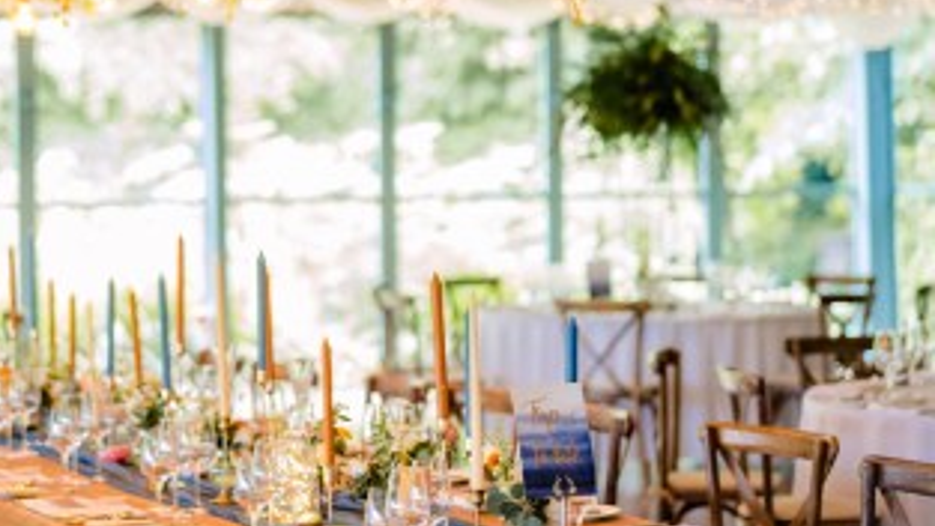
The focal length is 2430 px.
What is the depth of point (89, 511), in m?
5.688
